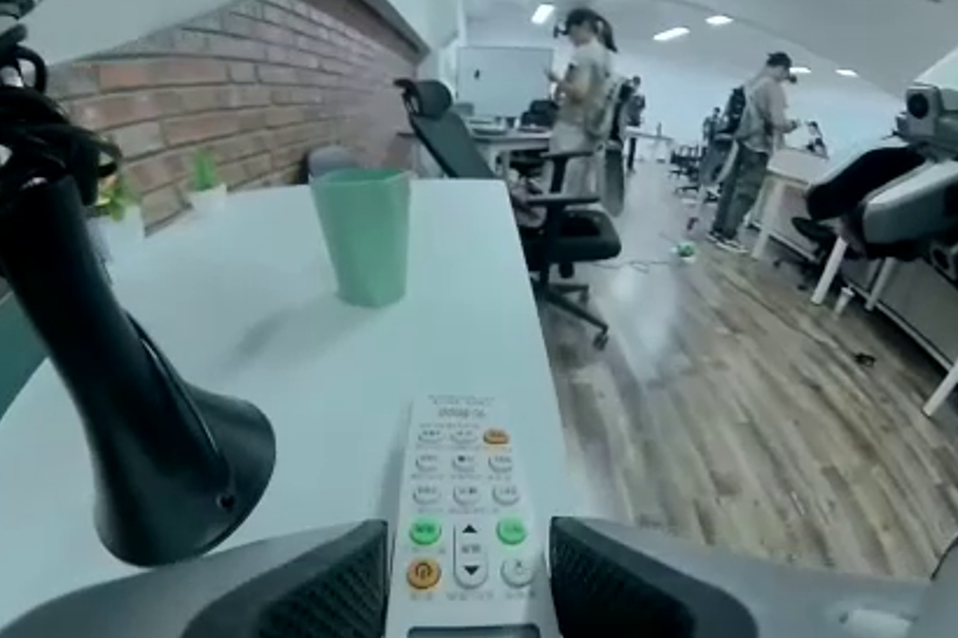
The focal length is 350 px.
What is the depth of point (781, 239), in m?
2.54
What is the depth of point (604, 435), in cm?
112.3
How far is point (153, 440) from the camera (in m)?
0.11
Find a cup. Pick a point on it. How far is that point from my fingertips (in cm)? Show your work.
Where the fingertips would meet: at (495, 507), depth: about 11.0 cm
Cup: at (361, 234), depth: about 22.8 cm
Ahead = object depth - fingertip depth = 22.8 - 11.0 = 11.8 cm
Right of the fingertips: about -8.2 cm
Down from the fingertips: about -12.8 cm
Straight-line distance = sqrt(ahead^2 + right^2 + down^2) = sqrt(11.8^2 + (-8.2)^2 + (-12.8)^2) = 19.2 cm
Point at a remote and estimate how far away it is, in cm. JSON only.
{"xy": [470, 548], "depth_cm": 10.4}
